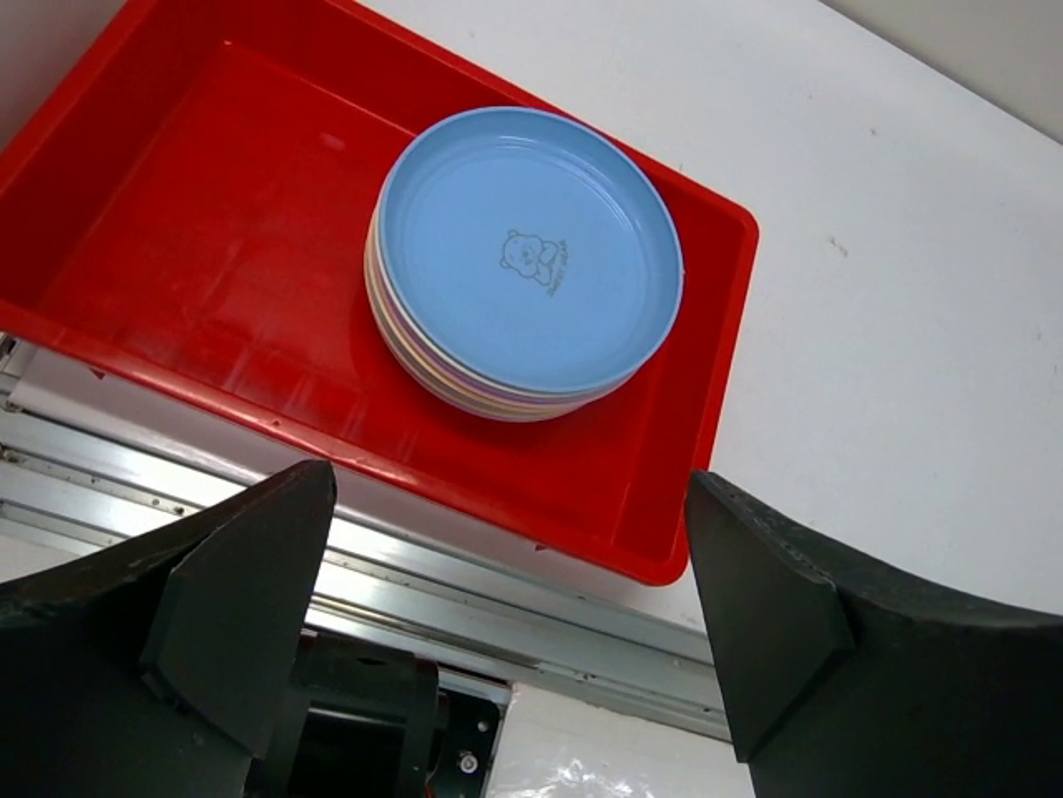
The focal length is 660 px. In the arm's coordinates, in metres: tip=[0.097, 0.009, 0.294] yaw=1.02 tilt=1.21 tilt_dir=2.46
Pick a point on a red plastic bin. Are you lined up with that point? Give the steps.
Red plastic bin: at (190, 187)
Going straight down, the gripper lands at: (376, 564)
Offset right in the image ≈ -0.143 m
Offset up in the image ≈ 0.241 m
Image right, in the arm's axes = (cos(yaw), sin(yaw)) = (cos(1.02), sin(1.02)) = (0.523, 0.852)
Image up, in the arm's axes = (-sin(yaw), cos(yaw)) = (-0.852, 0.523)
Move = offset right × image right + offset up × image up = -0.143 × (0.523, 0.852) + 0.241 × (-0.852, 0.523) = (-0.280, 0.004) m
Target = tip + move = (0.097, 0.009) + (-0.280, 0.004) = (-0.183, 0.013) m
Length of the move = √((-0.280)² + 0.004²) = 0.280 m
Lined up (within 0.02 m)? 0.280 ≥ 0.02, so no
